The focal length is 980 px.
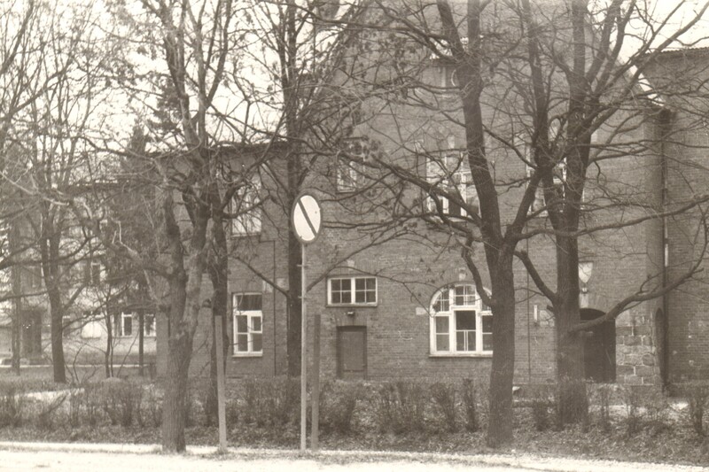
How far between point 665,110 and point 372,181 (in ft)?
15.4

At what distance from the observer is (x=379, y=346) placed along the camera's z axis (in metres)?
30.2

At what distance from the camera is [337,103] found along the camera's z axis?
13602mm

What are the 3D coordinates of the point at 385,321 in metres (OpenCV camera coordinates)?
(0.97, 2.65, 30.20)

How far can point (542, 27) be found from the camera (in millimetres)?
12898

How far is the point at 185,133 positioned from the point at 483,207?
4.56 m

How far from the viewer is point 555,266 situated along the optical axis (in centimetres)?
2773

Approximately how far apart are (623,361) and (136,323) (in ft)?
106

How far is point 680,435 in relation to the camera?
15.4m

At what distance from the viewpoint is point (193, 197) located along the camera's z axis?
13.9 m

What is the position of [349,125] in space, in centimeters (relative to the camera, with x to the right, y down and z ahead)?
(-7, -158, 1400)

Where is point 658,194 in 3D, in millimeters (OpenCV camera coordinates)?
(8614, -1182, 27844)

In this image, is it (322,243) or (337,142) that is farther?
(322,243)

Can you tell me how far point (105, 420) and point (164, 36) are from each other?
985 centimetres

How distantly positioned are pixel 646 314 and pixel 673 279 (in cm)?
215

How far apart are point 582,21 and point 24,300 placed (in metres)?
34.8

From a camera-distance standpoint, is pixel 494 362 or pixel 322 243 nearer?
pixel 494 362

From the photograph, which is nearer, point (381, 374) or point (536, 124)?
point (536, 124)

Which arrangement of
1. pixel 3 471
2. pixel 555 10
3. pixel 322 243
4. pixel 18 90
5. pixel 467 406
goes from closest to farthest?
pixel 3 471 < pixel 555 10 < pixel 467 406 < pixel 18 90 < pixel 322 243

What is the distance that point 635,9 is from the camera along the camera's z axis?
13477mm

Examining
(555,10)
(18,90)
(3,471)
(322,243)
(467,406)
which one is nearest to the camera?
(3,471)

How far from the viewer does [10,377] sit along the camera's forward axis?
130 ft

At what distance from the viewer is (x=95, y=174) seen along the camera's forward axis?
1497cm
